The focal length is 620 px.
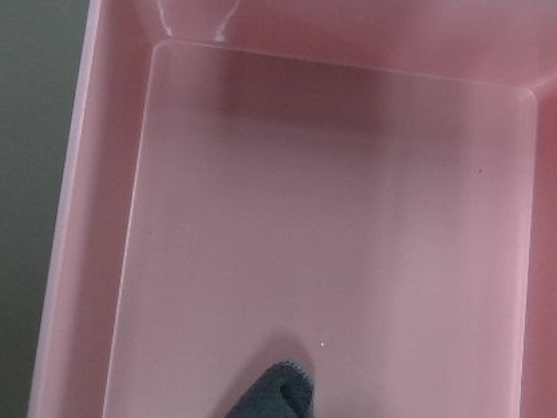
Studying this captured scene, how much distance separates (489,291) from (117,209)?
20.6 centimetres

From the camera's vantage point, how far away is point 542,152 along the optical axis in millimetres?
349

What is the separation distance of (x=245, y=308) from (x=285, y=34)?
146 mm

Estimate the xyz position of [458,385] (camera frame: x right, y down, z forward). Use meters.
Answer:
(0.098, 0.096, 0.338)

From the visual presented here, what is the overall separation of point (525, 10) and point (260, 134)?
0.478ft

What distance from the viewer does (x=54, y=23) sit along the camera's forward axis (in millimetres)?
339

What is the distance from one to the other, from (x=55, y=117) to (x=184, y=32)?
0.083 m

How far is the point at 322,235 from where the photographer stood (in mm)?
339

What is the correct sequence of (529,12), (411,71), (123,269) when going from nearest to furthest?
(529,12) < (123,269) < (411,71)

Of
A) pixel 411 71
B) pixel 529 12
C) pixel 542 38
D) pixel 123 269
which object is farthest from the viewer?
pixel 411 71

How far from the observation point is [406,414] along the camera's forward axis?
334mm

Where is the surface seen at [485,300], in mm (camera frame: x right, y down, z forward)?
(115, 51, 344)

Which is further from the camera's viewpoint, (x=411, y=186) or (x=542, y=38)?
(x=411, y=186)

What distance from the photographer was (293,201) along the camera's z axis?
34.0cm

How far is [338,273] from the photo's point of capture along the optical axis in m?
0.338

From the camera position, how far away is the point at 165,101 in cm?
33.8

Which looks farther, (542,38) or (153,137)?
(153,137)

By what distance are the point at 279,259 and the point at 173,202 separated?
0.212 ft

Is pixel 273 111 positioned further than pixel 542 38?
Yes

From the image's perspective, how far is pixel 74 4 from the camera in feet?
1.118

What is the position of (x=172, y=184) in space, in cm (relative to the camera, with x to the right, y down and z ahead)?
(-5.8, -1.3, 33.5)

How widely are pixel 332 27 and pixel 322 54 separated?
3.2 centimetres

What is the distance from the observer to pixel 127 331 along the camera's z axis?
1.069 ft
